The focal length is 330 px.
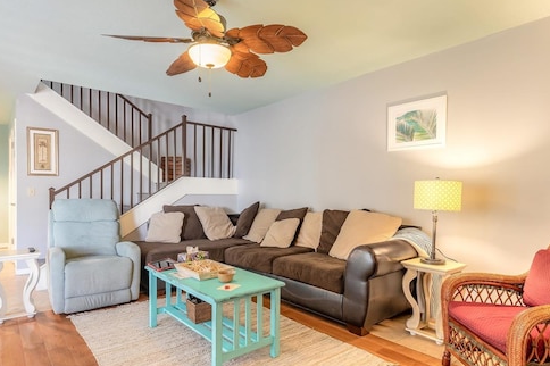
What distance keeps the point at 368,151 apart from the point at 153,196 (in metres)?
3.05

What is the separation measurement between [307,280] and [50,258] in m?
2.34

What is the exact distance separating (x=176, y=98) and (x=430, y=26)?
3.26 m

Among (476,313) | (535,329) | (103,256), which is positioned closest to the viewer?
(535,329)

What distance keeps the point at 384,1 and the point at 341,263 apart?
2.12 metres

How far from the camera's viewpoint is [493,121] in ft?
9.25

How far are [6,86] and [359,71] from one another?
13.9 feet

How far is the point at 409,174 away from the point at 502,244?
1.00m

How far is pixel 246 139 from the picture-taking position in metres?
5.49

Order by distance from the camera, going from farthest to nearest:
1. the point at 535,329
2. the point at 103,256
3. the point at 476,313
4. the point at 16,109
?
the point at 16,109 > the point at 103,256 > the point at 476,313 > the point at 535,329

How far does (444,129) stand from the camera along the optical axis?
10.2 feet

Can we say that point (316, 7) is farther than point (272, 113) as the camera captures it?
No

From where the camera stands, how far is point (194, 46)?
6.82 feet

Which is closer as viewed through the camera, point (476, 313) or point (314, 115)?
point (476, 313)

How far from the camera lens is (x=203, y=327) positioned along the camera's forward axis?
2329 mm

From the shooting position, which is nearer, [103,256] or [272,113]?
[103,256]

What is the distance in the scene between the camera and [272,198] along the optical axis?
4.94 metres

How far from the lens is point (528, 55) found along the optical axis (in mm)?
2639

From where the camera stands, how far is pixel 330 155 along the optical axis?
4112mm

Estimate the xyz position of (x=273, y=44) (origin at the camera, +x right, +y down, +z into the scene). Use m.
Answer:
(-0.01, -0.87, 2.13)

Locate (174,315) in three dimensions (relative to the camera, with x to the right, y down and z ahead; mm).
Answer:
(-802, 1055, 2560)

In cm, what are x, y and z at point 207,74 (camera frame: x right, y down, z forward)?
(-75, -119, 366)

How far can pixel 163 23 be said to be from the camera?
2528mm
